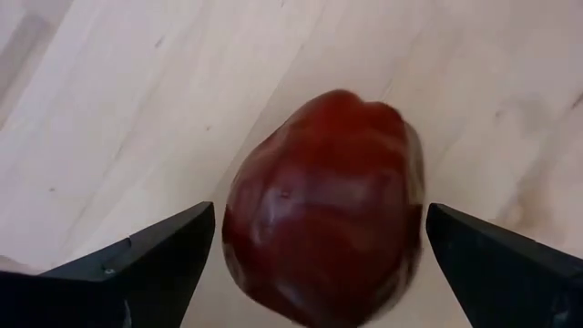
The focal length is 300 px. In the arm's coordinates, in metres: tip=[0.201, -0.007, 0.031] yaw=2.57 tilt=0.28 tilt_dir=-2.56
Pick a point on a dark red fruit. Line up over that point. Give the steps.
Dark red fruit: pixel (316, 286)
Going straight down, the gripper lands at: (321, 218)
Error right in the picture ≈ -0.005 m
Error up in the picture ≈ -0.016 m
Picture right, in the arm's axes = (cos(yaw), sin(yaw)) = (cos(2.57), sin(2.57)) = (-0.841, 0.541)
Picture up, in the arm's axes = (-sin(yaw), cos(yaw)) = (-0.541, -0.841)
Move = error right × picture right + error up × picture up = -0.005 × (-0.841, 0.541) + (-0.016) × (-0.541, -0.841) = (0.013, 0.011) m
New position = tip + move = (0.201, -0.007) + (0.013, 0.011) = (0.214, 0.004) m
Length of the move = √(0.013² + 0.011²) = 0.017 m
Lined up before the move (within 0.02 m)? 0.017 < 0.02, so yes
